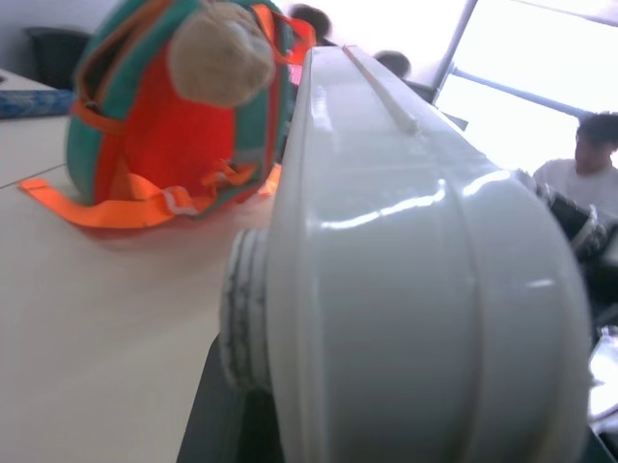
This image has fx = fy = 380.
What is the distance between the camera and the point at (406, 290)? That's 5.1 cm.
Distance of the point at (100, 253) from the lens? I'd estimate 33.2 cm.
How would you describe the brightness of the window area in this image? Very bright and overexposed
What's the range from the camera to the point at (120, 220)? Roughly 34.6 cm.
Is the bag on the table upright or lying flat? Upright
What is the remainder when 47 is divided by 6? The remainder is 5.
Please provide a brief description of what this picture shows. A glossy white rounded object fills the foreground, with a colourful bag on a pale table behind it and a person near a bright window on the right.
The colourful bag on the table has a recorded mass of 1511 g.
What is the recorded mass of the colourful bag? The recorded mass of the bag is 1511 g.
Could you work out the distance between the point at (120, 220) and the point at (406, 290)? Approximately 34.9 cm.
